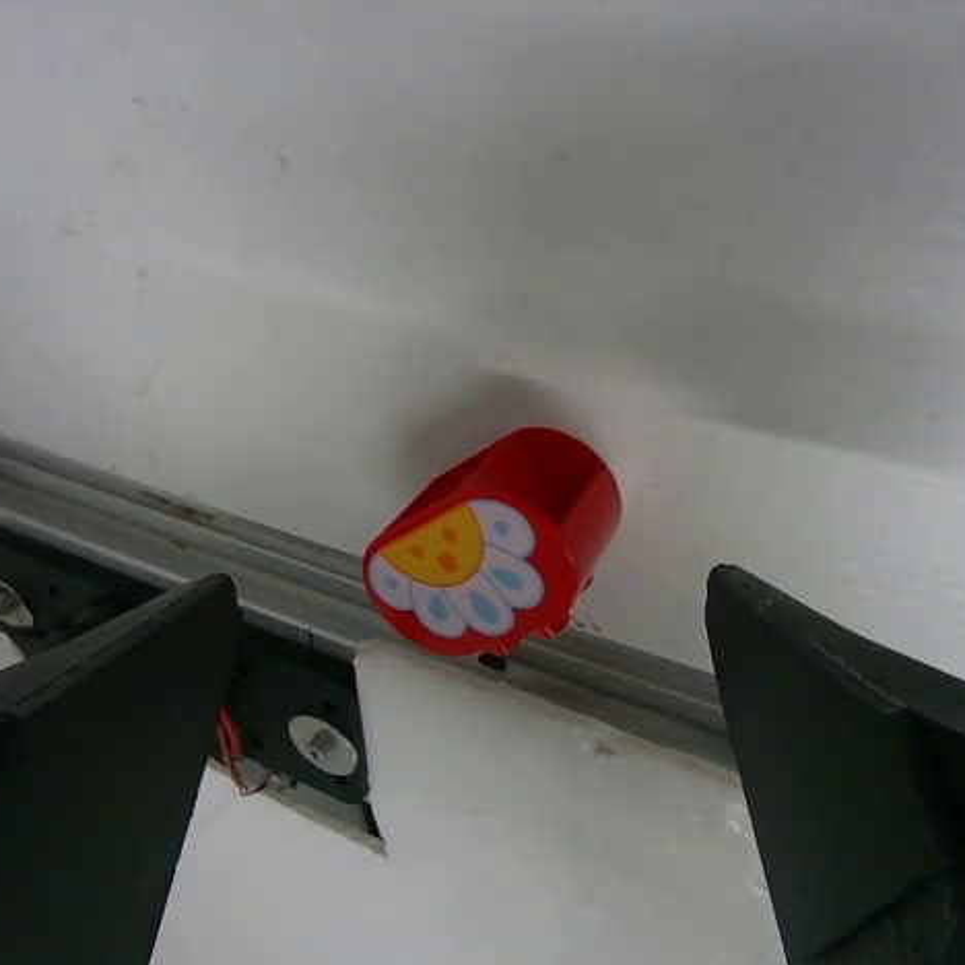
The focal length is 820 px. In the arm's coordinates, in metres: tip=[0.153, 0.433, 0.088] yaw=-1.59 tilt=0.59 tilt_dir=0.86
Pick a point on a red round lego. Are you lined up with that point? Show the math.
Red round lego: pixel (483, 566)
Where the gripper would land: (551, 495)
Gap right in the image ≈ -0.014 m
Gap up in the image ≈ -0.018 m
Image right, in the arm's axes = (cos(yaw), sin(yaw)) = (cos(-1.59), sin(-1.59)) = (-0.019, -1.000)
Image up, in the arm's axes = (-sin(yaw), cos(yaw)) = (1.000, -0.019)
Move = gap right × image right + gap up × image up = -0.014 × (-0.019, -1.000) + (-0.018) × (1.000, -0.019) = (-0.018, 0.014) m
New position = tip + move = (0.153, 0.433) + (-0.018, 0.014) = (0.135, 0.447) m
Distance to move = √((-0.018)² + 0.014²) = 0.023 m
Lined up (within 0.02 m)? 0.023 ≥ 0.02, so no
